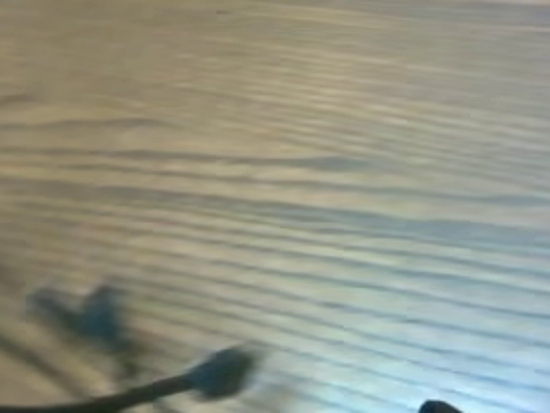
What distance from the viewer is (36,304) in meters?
0.288

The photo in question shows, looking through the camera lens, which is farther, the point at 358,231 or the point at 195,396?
the point at 358,231

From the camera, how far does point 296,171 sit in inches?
11.72

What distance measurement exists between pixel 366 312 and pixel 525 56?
0.445 ft

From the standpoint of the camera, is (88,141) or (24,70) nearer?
(88,141)

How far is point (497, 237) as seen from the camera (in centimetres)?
27.1

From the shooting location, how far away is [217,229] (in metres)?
0.291

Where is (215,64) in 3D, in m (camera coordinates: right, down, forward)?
(-0.031, -0.073, 0.333)

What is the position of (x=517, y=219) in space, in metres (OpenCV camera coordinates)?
(0.092, 0.005, 0.273)

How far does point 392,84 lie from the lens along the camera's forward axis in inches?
12.21

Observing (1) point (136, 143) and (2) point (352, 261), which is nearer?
(2) point (352, 261)

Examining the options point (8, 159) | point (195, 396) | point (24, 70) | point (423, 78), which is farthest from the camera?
point (24, 70)

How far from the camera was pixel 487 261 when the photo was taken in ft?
0.877

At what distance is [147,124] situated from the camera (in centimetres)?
32.4

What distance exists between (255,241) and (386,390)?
0.262ft

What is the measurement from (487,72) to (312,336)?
0.463 ft

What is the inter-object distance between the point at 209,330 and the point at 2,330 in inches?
3.92

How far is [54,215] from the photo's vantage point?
30.8cm

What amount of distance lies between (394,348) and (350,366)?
18 mm

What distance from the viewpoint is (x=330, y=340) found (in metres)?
0.261

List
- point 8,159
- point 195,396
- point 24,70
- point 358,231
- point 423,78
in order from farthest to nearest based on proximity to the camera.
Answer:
1. point 24,70
2. point 8,159
3. point 423,78
4. point 358,231
5. point 195,396

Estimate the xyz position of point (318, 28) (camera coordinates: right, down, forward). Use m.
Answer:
(0.020, -0.089, 0.332)

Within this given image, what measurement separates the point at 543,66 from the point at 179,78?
16.6 cm
